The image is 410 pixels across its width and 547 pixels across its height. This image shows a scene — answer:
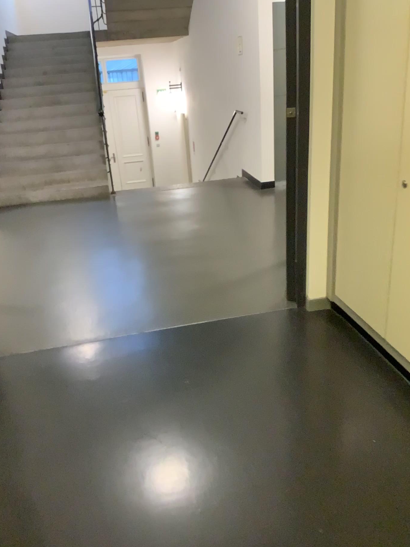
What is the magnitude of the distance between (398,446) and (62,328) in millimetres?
2063

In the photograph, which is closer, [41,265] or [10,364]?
[10,364]

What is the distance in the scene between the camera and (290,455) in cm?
194

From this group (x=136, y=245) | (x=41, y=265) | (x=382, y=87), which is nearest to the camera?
(x=382, y=87)

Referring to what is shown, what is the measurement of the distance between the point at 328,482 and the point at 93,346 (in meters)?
1.56

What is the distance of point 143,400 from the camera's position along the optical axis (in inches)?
91.9

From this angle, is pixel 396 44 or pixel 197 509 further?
pixel 396 44

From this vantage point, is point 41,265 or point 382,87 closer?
point 382,87

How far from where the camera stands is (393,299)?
2.24m

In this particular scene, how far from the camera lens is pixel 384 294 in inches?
91.4

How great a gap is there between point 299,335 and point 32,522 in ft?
5.40

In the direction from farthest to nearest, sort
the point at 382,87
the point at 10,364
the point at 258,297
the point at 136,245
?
the point at 136,245 > the point at 258,297 > the point at 10,364 > the point at 382,87

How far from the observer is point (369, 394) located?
7.36 feet

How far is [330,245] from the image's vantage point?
9.37ft

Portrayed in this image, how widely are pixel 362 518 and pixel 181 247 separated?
2.95 meters

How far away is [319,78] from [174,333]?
164 centimetres

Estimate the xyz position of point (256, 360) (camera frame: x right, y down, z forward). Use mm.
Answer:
(273, 461, 2579)

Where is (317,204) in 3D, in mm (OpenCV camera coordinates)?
(639, -393, 2747)

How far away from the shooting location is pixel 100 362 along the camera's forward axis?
268 cm

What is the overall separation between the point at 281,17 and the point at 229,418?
81.4 inches

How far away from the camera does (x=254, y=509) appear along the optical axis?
67.9 inches

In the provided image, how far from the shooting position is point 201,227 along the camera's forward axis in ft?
15.7

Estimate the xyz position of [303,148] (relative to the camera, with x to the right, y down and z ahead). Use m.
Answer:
(0.55, -0.69, 2.66)
